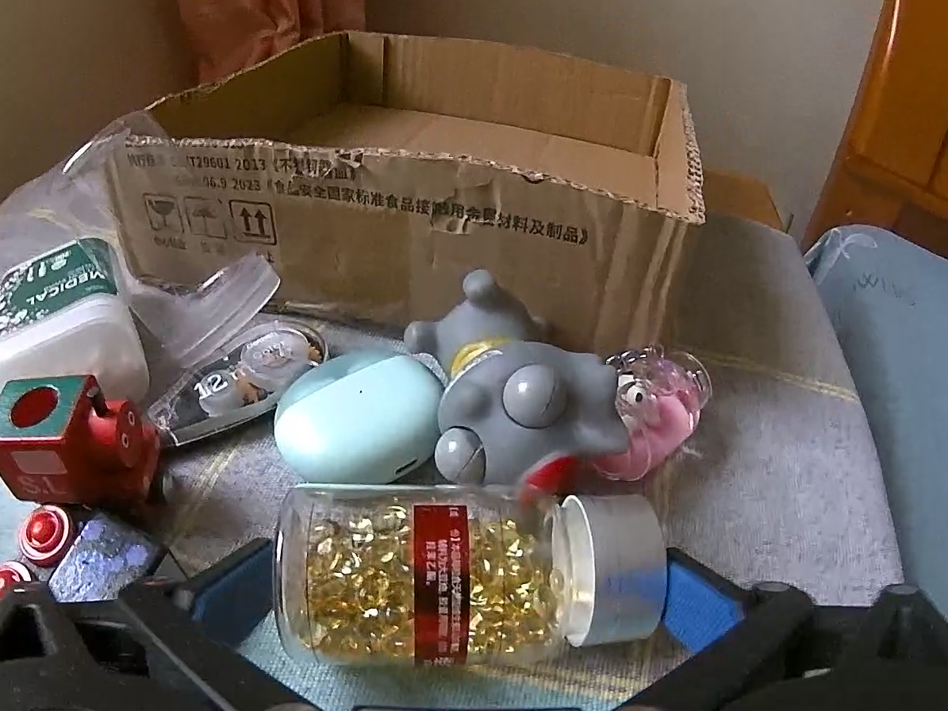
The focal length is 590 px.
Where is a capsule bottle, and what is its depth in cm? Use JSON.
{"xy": [464, 574], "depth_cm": 12.5}
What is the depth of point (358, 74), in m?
0.387
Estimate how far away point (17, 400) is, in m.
0.141
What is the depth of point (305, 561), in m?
0.128
